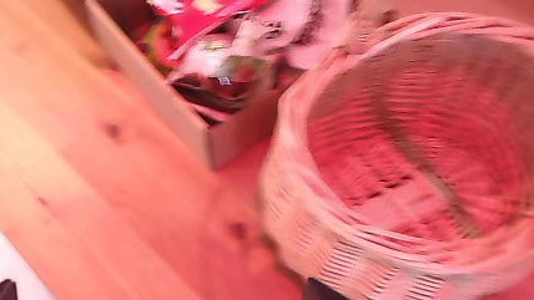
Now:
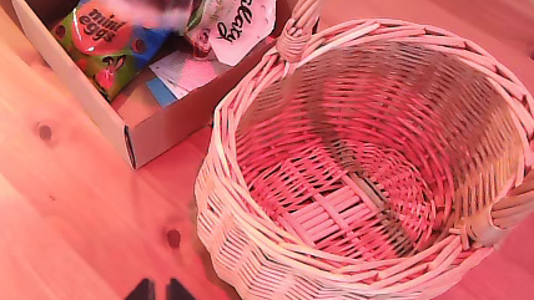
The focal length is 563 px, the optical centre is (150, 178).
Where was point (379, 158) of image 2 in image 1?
[449, 153]
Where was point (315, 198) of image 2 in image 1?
[383, 192]
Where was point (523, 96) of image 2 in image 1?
out of view
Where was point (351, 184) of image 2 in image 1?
[420, 179]
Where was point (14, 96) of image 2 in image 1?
[85, 98]
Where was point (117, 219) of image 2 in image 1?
[185, 212]
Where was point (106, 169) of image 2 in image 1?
[173, 165]
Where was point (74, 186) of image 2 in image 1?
[143, 181]
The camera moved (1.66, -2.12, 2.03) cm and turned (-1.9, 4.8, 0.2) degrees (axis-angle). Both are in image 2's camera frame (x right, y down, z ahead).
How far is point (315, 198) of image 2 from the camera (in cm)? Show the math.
In image 1: (383, 192)
Lens distortion: small
With the camera's turn undone = (383, 192) rotated by (1.9, -4.8, -0.2) degrees = (329, 172)
Shift in y = 172 - 198 = -26 px
Pixels from centre = 172 - 178 = -6 px
Depth = (focal length * move down - pixels from centre * move ahead) / shift = (563 * (-2.12) - (-6) * 2.03) / (-26) = (-1193.56 - (-12.18)) / (-26) = -1181.38 / (-26) = 45.4 cm
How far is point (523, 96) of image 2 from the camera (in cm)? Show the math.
In image 1: out of view, so can't triangulate
Depth ~ 35.2 cm
